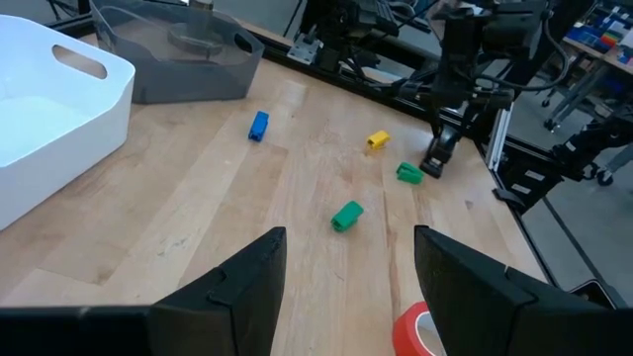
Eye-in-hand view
<question>which one is more distant the surface at 404,58 or the surface at 111,35</question>
<answer>surface at 404,58</answer>
<question>Of the surface at 237,28 and the surface at 333,289, which one is farther from the camera?</question>
<answer>surface at 237,28</answer>
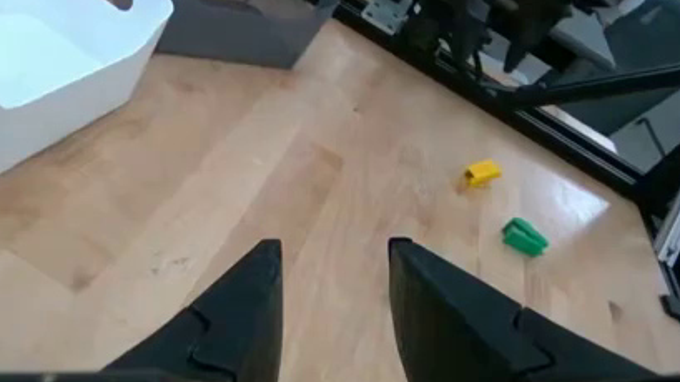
<question>which one is more distant the surface at 669,256 or the surface at 384,336</question>
<answer>surface at 669,256</answer>
<question>Of the surface at 95,239 and the surface at 290,215, which one is farther from the camera?</question>
<answer>surface at 290,215</answer>
